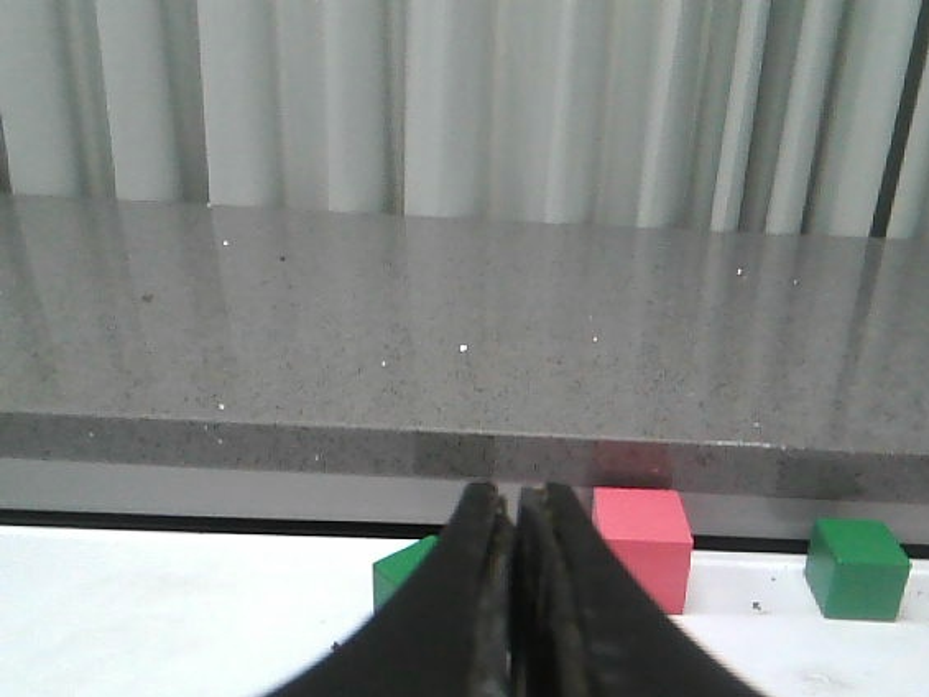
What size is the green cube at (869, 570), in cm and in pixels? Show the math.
Actual span ≈ 6.5 cm
Edge pixels: (806, 567), (908, 572)
Span in pixels = sqrt((908 - 806)^2 + (572 - 567)^2) = 102 px
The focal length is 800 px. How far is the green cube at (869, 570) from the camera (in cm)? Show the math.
Depth = focal length * actual span / span in pixels = 800 * 6.5 / 102 = 51.0 cm
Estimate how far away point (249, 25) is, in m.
1.03
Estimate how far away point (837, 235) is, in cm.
112.7
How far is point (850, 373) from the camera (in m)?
0.69
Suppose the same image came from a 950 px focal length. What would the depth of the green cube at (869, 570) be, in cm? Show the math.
Depth = focal length * actual span / span in pixels = 950 * 6.5 / 102 = 60.5 cm
